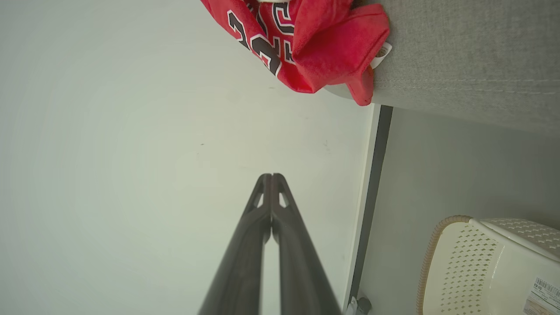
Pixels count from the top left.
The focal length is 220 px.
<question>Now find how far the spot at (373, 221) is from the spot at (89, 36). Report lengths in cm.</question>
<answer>102.7</answer>
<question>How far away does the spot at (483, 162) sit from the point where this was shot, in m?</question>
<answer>0.411</answer>
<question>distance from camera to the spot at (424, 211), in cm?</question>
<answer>56.8</answer>
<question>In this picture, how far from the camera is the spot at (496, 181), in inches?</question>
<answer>15.3</answer>
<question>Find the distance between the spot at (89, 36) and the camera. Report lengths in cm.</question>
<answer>47.8</answer>
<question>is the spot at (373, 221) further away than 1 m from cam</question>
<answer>no</answer>
